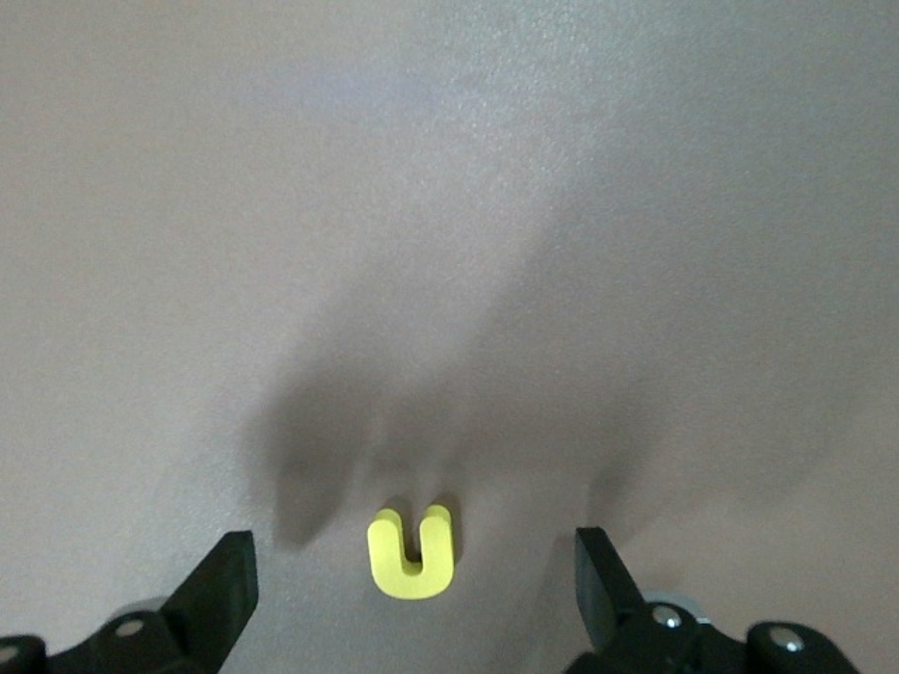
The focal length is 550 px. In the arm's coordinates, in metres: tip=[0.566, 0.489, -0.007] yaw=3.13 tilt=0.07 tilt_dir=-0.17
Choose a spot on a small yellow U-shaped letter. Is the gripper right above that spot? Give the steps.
Small yellow U-shaped letter: at (403, 579)
Going straight down, the gripper lands at: (416, 536)
Gap right in the image ≈ -0.002 m
Gap up in the image ≈ -0.006 m
Image right, in the arm's axes = (cos(yaw), sin(yaw)) = (cos(3.13), sin(3.13)) = (-1.000, 0.012)
Image up, in the arm's axes = (-sin(yaw), cos(yaw)) = (-0.012, -1.000)
Move = gap right × image right + gap up × image up = -0.002 × (-1.000, 0.012) + (-0.006) × (-0.012, -1.000) = (0.002, 0.006) m
Target = tip + move = (0.566, 0.489) + (0.002, 0.006) = (0.568, 0.495) m
Length of the move = √(0.002² + 0.006²) = 0.006 m
Lined up (within 0.02 m)? 0.006 < 0.02, so yes
